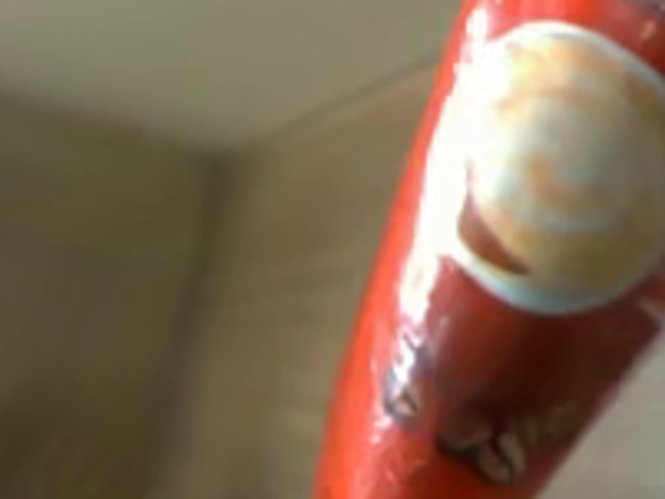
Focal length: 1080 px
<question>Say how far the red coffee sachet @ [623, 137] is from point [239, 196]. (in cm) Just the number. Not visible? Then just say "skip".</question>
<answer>75.9</answer>
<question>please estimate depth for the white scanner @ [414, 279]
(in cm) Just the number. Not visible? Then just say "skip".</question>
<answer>skip</answer>
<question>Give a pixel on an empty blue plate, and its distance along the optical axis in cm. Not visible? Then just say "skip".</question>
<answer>skip</answer>
